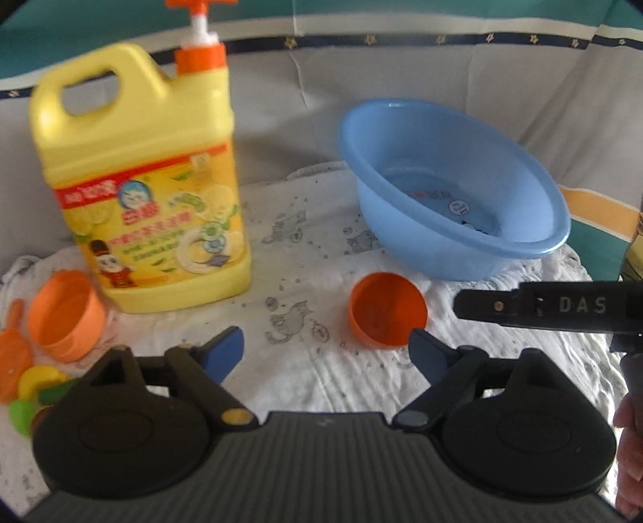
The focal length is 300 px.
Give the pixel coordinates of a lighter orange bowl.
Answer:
[64,314]

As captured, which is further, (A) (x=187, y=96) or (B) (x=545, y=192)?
(B) (x=545, y=192)

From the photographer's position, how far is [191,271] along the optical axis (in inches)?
8.93

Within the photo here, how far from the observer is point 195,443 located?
0.049 meters

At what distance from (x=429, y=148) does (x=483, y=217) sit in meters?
0.124

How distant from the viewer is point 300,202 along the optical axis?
0.338 metres

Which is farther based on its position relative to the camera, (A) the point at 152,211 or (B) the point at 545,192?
(B) the point at 545,192

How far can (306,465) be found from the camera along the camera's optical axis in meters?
0.047

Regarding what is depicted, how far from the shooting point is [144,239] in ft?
0.627

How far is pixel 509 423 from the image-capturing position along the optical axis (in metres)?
0.051

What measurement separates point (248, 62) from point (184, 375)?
1.109ft

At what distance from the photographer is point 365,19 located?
252mm

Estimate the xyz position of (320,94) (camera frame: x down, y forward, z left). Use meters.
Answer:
(-0.205, 0.335, 0.005)

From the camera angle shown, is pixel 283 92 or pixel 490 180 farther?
pixel 490 180

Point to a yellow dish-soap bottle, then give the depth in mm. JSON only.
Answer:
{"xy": [141, 181], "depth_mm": 164}

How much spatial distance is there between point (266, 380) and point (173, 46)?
0.366 metres

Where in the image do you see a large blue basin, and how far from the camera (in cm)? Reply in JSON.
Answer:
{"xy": [450, 189], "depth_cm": 40.0}

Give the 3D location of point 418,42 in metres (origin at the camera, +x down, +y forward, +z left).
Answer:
(-0.265, 0.284, -0.116)

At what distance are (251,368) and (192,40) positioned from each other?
0.239 meters

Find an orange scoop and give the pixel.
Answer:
[12,359]

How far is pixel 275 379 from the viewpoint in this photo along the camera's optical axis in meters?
0.215

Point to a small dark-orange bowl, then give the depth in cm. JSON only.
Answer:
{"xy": [387, 309], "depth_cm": 25.2}
